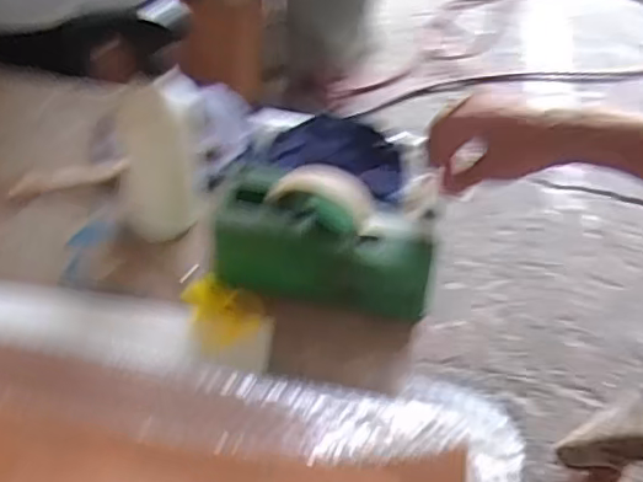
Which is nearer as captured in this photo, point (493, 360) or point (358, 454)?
point (358, 454)

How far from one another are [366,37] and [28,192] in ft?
5.69

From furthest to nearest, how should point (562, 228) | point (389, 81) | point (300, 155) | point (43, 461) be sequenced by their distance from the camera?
point (389, 81) > point (562, 228) > point (300, 155) > point (43, 461)

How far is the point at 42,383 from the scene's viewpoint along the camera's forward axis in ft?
1.75

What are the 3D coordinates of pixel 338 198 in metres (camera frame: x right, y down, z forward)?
(0.015, -0.036, 0.593)

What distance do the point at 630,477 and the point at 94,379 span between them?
49.17 inches

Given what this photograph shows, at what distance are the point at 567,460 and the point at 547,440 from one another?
0.13 m

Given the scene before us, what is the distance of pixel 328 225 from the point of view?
0.60 m

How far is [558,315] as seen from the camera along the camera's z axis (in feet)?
5.50

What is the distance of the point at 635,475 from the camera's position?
4.668ft

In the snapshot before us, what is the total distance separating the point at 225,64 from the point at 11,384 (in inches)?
57.71

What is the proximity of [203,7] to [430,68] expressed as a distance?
790 mm

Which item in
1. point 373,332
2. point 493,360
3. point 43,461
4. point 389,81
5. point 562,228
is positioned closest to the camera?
point 43,461

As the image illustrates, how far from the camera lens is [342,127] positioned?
2.575 feet

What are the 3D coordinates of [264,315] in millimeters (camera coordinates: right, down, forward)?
(-52, 69, 644)

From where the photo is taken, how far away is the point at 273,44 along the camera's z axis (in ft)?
6.50

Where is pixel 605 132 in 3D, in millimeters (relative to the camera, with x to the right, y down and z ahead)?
(207, -79, 505)

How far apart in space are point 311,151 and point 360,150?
0.06m

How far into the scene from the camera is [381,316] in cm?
63.6

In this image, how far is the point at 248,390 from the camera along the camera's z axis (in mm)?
539

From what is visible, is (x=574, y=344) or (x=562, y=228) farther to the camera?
(x=562, y=228)

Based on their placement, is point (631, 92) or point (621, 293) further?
point (631, 92)

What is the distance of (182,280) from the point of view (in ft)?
2.19
